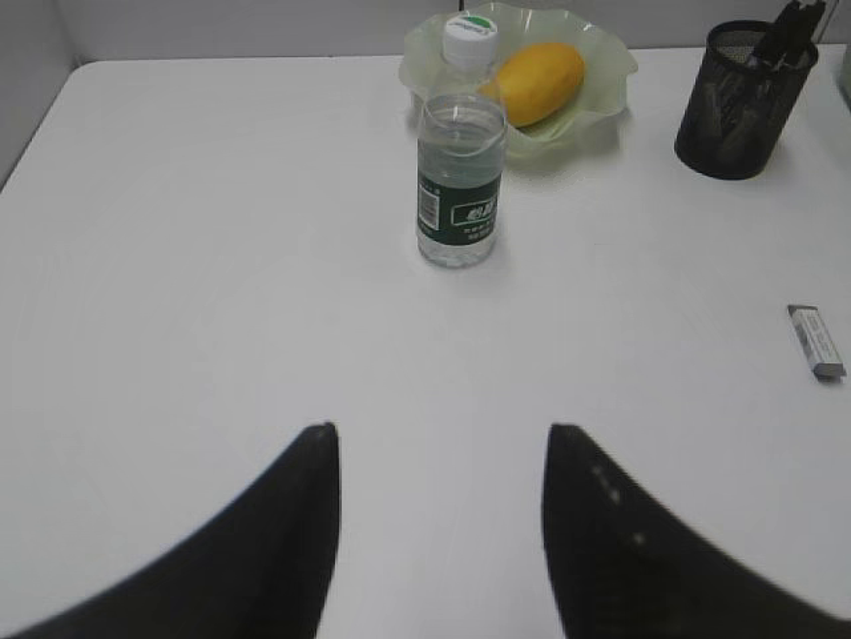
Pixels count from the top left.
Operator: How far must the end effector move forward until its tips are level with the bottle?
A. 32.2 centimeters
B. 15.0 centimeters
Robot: A.
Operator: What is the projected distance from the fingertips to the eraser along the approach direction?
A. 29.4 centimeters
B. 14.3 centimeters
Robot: A.
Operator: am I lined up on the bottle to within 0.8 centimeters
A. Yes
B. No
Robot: B.
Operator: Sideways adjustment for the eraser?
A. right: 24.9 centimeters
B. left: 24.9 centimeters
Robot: A.
